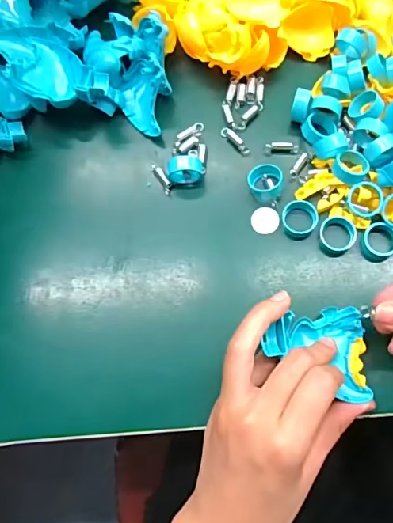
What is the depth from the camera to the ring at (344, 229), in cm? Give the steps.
Opposite edges: (337, 216), (337, 256)
Real span across the view ≈ 2.9 cm
Apparent span = 256 − 216 = 40 px
Focal length ≈ 460 px
Distance = focal length × real span / apparent span = 460 × 2.9 / 40 = 33.4 cm
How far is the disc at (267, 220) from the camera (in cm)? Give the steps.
Opposite edges: (250, 220), (279, 220)
Real span across the view ≈ 2.2 cm
Apparent span = 279 − 250 = 29 px
Distance = focal length × real span / apparent span = 460 × 2.2 / 29 = 34.9 cm
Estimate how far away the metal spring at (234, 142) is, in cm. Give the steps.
Opposite edges: (223, 128), (248, 153)
Real span across the view ≈ 2.8 cm
Apparent span = √((248 − 223)² + (153 − 128)²) = 35 px
Distance = focal length × real span / apparent span = 460 × 2.8 / 35 = 36.8 cm
